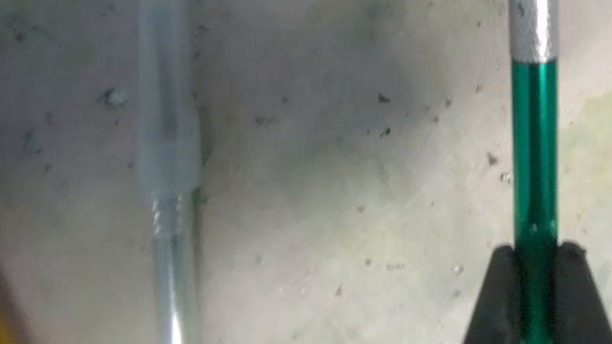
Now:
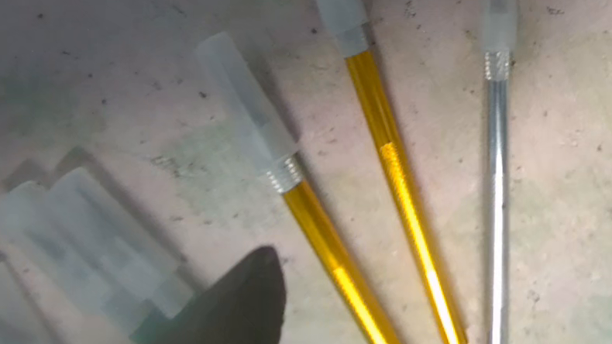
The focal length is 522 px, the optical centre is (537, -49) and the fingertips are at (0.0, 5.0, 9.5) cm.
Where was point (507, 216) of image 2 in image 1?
out of view
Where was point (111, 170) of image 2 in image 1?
out of view
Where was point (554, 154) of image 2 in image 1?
[273, 311]
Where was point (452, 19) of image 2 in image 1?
[106, 150]
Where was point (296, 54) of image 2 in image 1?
out of view
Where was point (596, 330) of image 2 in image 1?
out of view
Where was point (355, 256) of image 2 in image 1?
out of view
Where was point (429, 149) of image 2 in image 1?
[74, 341]
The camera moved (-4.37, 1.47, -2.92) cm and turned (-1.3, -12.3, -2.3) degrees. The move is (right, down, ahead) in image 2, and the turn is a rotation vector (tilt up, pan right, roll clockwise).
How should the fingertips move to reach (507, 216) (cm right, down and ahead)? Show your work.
In image 1: out of view, so can't triangulate
Estimated depth ~ 16.2 cm
Right of the camera ~ -0.9 cm
Down from the camera ~ 7.6 cm
Offset = (right, down, depth) - fingertips = (-0.9, 7.6, 16.2) - (0.0, 5.0, 9.5) = (-0.9, 2.6, 6.7) cm
Between the fingers? no
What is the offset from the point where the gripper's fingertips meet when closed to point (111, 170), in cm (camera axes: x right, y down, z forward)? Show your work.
In image 1: out of view, so can't triangulate
Estimated depth ~ 15.3 cm
Right of the camera ~ -12.5 cm
Down from the camera ~ 5.9 cm
Offset = (right, down, depth) - fingertips = (-12.5, 5.9, 15.3) - (0.0, 5.0, 9.5) = (-12.5, 0.9, 5.8) cm
Between the fingers? no
